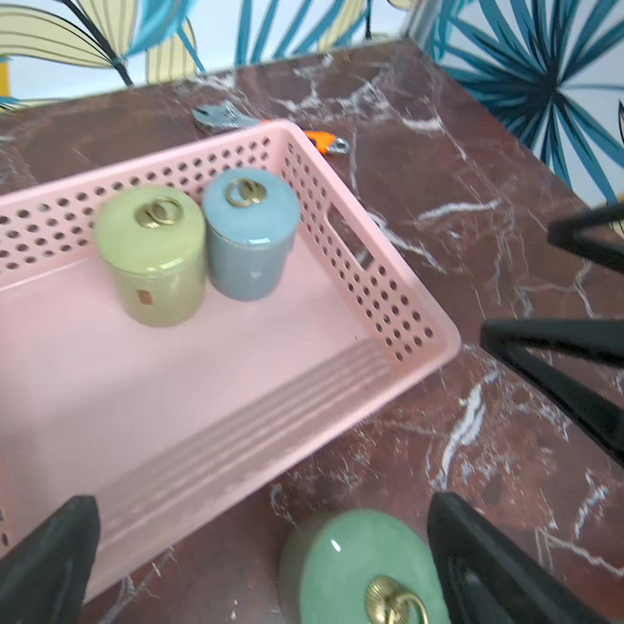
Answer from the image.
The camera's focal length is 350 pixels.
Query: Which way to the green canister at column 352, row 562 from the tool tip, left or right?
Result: From what I can see, right.
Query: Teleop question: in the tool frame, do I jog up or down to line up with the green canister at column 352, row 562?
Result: It's down in the gripper's frame.
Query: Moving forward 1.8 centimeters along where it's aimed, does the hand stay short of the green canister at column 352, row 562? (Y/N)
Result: Y
